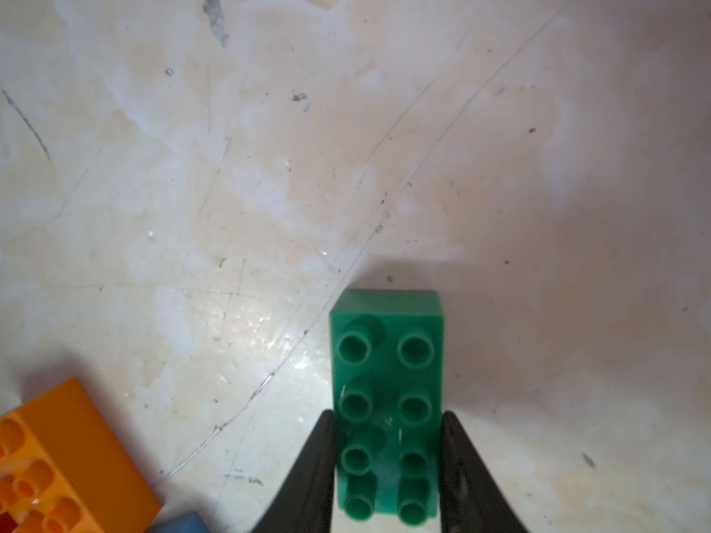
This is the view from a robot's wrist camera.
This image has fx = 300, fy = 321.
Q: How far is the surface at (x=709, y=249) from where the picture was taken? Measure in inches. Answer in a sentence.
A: From where the picture was taken, the surface at (x=709, y=249) is about 3.4 in away.
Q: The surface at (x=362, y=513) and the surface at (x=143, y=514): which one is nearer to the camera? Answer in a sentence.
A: Out of the surface at (x=362, y=513) and the surface at (x=143, y=514), closest to the camera is the surface at (x=362, y=513).
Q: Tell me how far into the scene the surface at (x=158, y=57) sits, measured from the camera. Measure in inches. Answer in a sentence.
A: The surface at (x=158, y=57) appears at a camera distance of 3.9 in.
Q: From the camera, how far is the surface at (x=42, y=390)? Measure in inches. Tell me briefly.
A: The camera depth at the surface at (x=42, y=390) is 5.3 in.
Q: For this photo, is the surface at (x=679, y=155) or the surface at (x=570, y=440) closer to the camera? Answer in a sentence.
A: Comparing the surface at (x=679, y=155) and the surface at (x=570, y=440), the smaller distance from the camera belongs to the surface at (x=679, y=155).
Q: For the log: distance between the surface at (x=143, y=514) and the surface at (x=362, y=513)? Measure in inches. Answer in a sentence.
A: A string stretched from the surface at (x=143, y=514) to the surface at (x=362, y=513) would measure 3.8 in.
